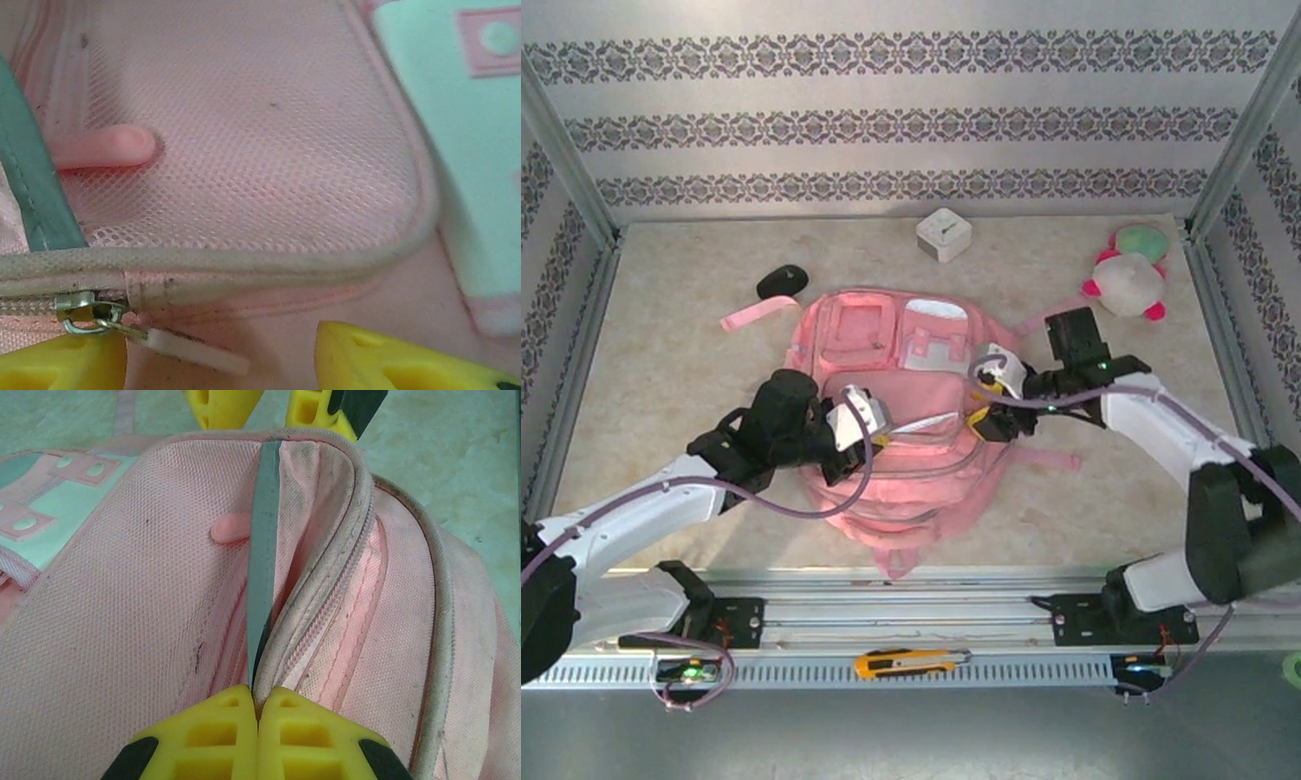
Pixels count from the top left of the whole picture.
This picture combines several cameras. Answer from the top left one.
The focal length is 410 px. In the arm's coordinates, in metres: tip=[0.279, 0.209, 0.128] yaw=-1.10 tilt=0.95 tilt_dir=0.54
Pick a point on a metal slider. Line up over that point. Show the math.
Metal slider: at (89, 312)
Where the gripper would land: (227, 351)
Error right in the image ≈ -0.025 m
Error up in the image ≈ 0.005 m
Image right, in the arm's axes = (cos(yaw), sin(yaw)) = (cos(-1.10), sin(-1.10)) = (0.454, -0.891)
Image up, in the arm's axes = (-sin(yaw), cos(yaw)) = (0.891, 0.454)
Move = error right · image right + error up · image up = -0.025 · (0.454, -0.891) + 0.005 · (0.891, 0.454) = (-0.007, 0.025) m
Target = tip + move = (0.279, 0.209) + (-0.007, 0.025) = (0.272, 0.234) m
Length of the move = √((-0.007)² + 0.025²) = 0.026 m
Lined up to begin with (within 0.02 m)? 0.026 ≥ 0.02, so no
